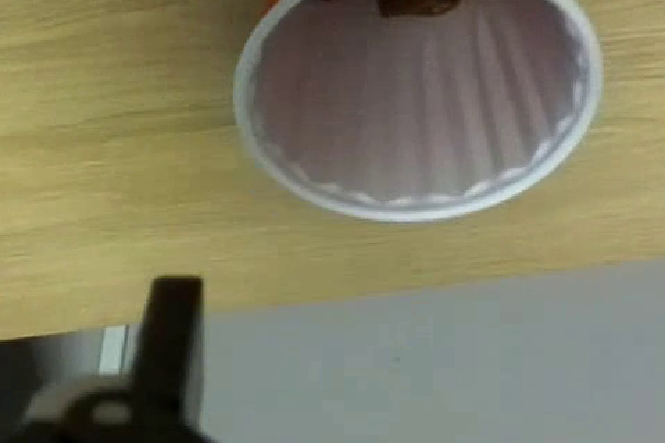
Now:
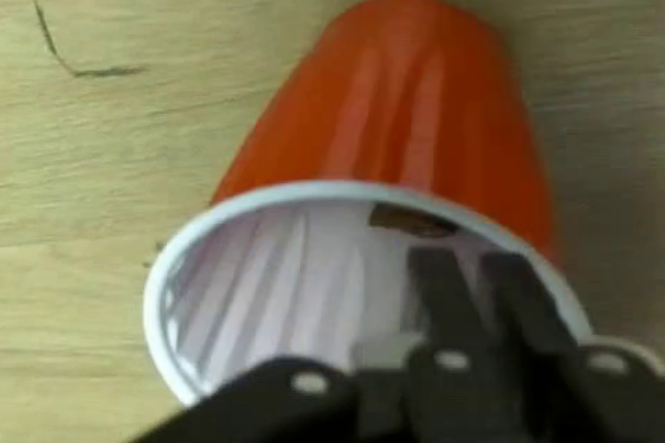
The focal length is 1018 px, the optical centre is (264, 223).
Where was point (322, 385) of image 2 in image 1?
on the gripper
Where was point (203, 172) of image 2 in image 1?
out of view
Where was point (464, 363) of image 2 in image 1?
on the gripper
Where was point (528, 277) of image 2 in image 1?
on the gripper
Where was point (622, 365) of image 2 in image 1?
on the gripper
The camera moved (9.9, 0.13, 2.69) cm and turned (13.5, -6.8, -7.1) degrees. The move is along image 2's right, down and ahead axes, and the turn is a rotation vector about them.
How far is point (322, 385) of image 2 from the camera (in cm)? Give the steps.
Match in image 1: it moves with the camera, so can't triangulate
Depth ≈ 12.0 cm
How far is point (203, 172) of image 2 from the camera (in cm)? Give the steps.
Match in image 1: out of view, so can't triangulate
Depth ≈ 34.2 cm
